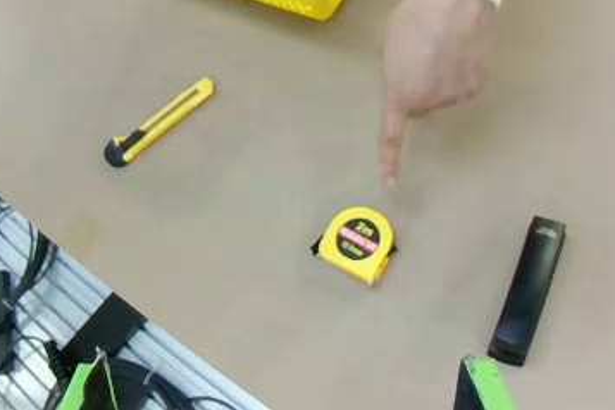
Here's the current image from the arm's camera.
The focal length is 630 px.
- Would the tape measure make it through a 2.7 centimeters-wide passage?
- no
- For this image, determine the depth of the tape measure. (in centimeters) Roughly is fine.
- 53 centimeters
